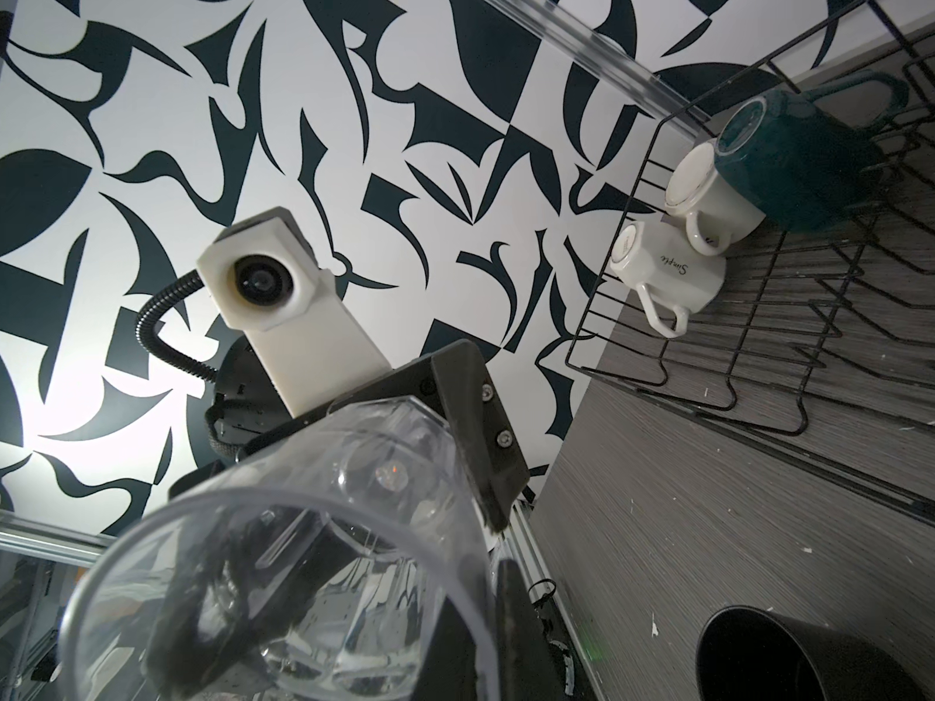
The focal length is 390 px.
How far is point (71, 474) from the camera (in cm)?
61.7
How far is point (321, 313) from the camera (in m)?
0.164
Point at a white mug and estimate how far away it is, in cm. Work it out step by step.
Pixel: (676, 278)
Endpoints: (613, 245), (705, 305)
Size in pixels = sqrt((705 - 613)^2 + (305 - 245)^2) = 110 px
Actual size: about 12.2 cm
Depth = focal length * actual size / size in pixels = 390 * 12.2 / 110 = 43.3 cm
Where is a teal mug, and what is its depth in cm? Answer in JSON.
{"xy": [793, 159], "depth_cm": 31.5}
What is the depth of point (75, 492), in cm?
62.3
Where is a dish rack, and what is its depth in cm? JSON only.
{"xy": [871, 356], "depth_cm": 31.0}
